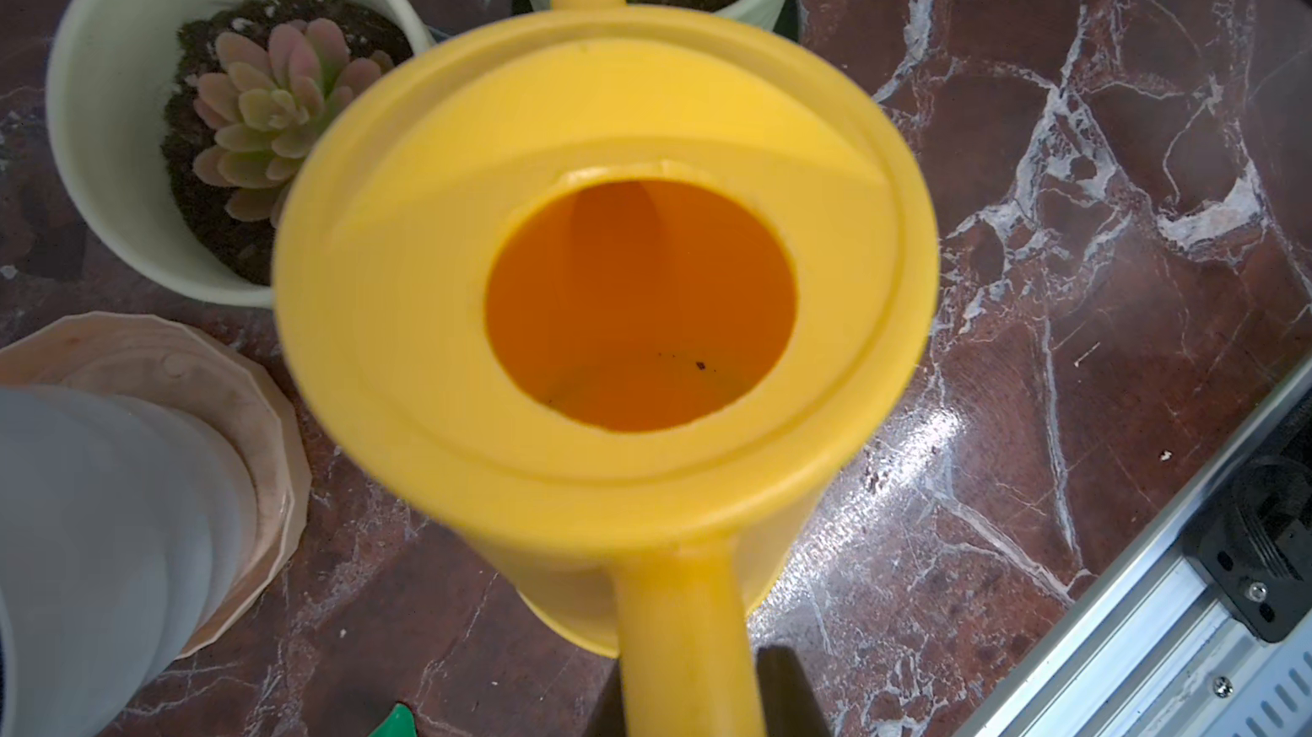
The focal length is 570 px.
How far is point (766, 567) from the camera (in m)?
0.091
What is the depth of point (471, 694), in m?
0.263
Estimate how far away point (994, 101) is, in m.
0.286
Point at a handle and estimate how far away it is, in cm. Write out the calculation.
Pixel: (694, 718)
Edges: (625, 718), (759, 698)
Span in pixels = √((759 − 625)² + (718 − 698)²) = 135 px
True span ≈ 1.4 cm
Depth = focal length × true span / span in pixels = 570 × 1.4 / 135 = 5.9 cm
